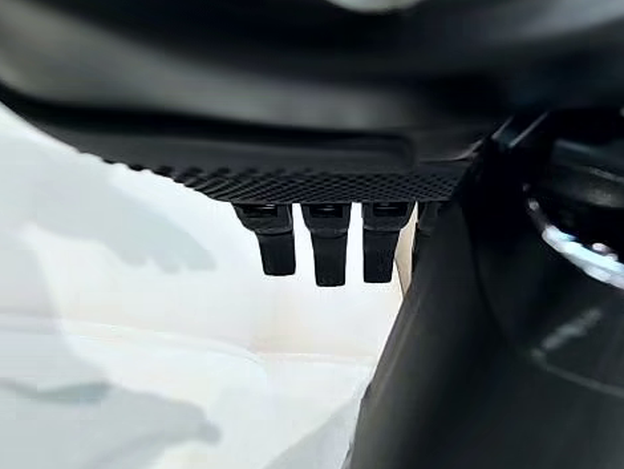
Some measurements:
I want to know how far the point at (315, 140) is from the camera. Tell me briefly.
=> The distance from the camera to the point at (315, 140) is 66 millimetres.
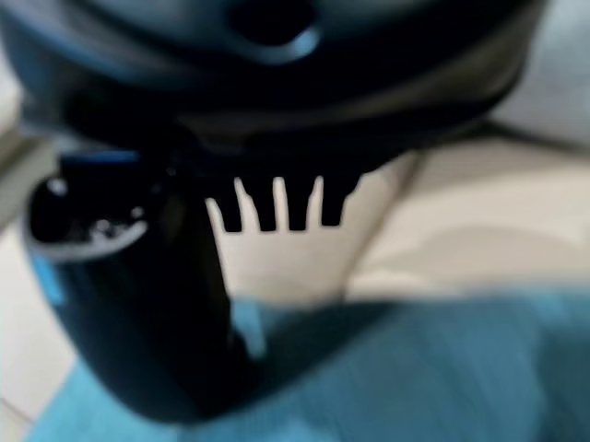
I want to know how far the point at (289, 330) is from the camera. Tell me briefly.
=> The distance from the camera to the point at (289, 330) is 88 millimetres.
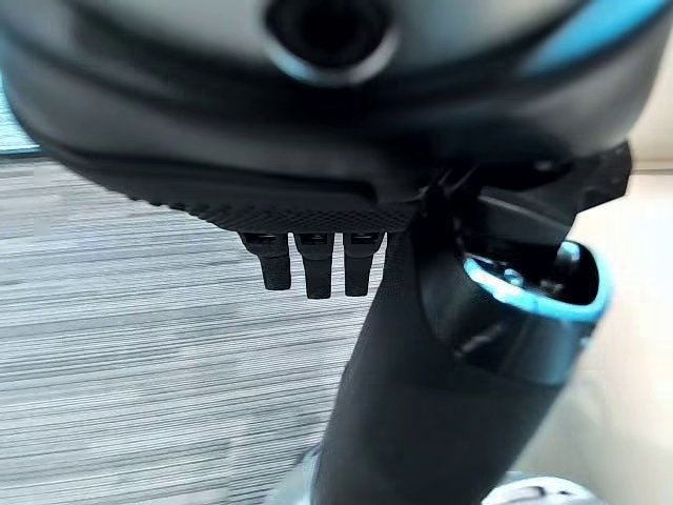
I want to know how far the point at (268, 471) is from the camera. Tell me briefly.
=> The distance from the camera to the point at (268, 471) is 546 millimetres.
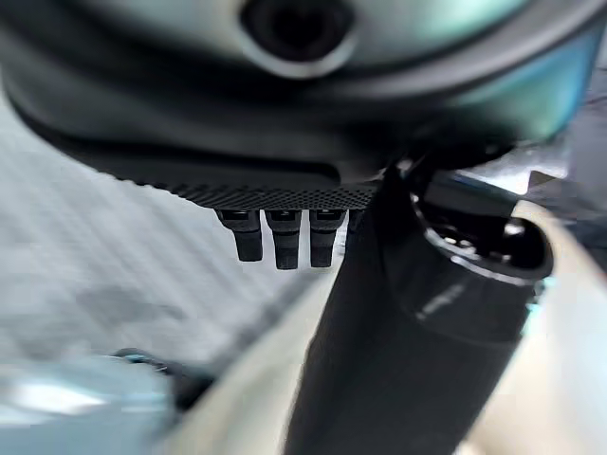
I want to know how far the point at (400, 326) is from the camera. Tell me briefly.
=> The distance from the camera to the point at (400, 326) is 61 millimetres.
